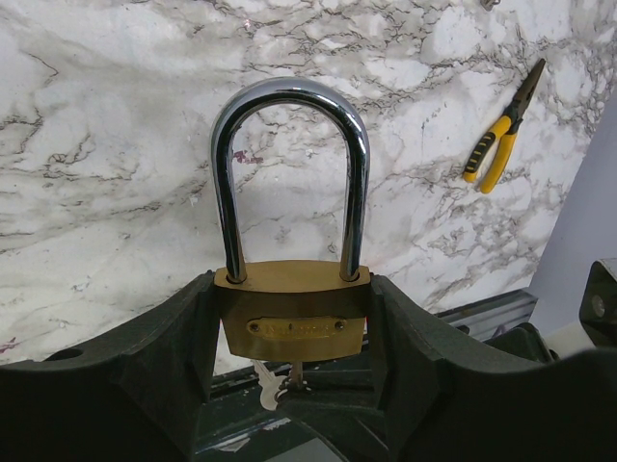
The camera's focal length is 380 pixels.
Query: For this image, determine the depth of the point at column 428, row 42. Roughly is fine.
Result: Around 33 centimetres.
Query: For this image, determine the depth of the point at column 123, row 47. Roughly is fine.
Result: Around 21 centimetres.
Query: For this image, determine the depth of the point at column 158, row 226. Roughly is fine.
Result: Around 27 centimetres.
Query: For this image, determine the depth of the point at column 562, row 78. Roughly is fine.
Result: Around 48 centimetres.
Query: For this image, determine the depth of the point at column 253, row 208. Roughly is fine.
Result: Around 30 centimetres.
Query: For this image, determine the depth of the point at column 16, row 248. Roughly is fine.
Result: Around 23 centimetres.
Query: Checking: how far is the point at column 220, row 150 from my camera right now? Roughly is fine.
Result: Around 11 centimetres.
